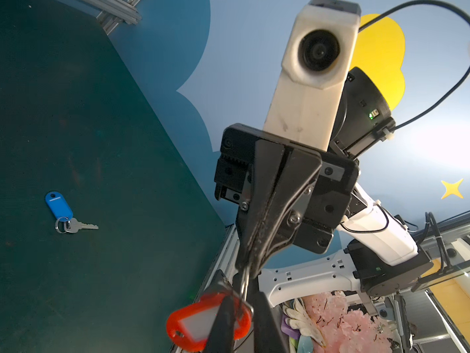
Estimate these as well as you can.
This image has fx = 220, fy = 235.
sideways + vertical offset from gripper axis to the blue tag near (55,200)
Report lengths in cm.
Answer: left 28.1 cm / down 9.3 cm
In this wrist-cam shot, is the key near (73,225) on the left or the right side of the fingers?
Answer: left
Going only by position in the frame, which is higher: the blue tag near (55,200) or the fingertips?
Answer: the blue tag near (55,200)
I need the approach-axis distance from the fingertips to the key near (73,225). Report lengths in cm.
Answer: 21.7 cm
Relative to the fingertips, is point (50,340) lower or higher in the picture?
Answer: lower
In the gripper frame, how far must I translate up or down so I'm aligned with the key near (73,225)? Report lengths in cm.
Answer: down 12.9 cm
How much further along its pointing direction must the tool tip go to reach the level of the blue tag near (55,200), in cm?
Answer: 22.7 cm
